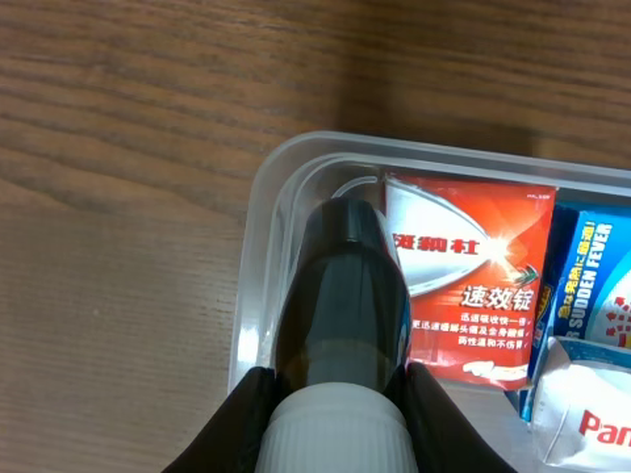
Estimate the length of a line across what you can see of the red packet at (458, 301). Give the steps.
Real size ≈ 8.4 cm
Edge pixels: (451, 378), (471, 181)
Apparent size = sqrt((471 - 451)^2 + (378 - 181)^2) = 198 px
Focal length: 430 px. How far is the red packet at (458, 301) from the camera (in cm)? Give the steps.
Distance = focal length * real size / apparent size = 430 * 8.4 / 198 = 18.2 cm
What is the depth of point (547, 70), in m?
0.196
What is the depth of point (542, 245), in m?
0.173
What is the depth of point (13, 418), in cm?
24.3
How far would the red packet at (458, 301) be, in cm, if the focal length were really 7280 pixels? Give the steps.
Distance = focal length * real size / apparent size = 7280 * 8.4 / 198 = 308.8 cm
